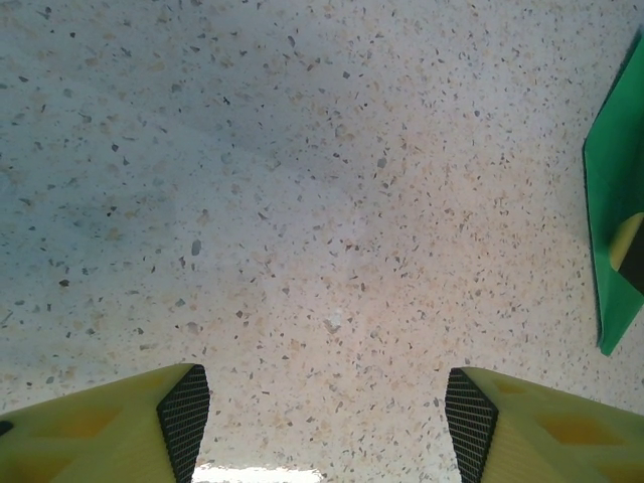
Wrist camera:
Tell me the distance between the camera and the surface at (341, 236).
[a] 26.3 cm [b] 16.3 cm
=> b
Is the surface at (5, 279) set back farther from the camera than the surface at (320, 115)?
[a] No [b] Yes
=> a
please estimate depth for the surface at (485, 358)
[a] 20.3 cm [b] 9.3 cm
=> a
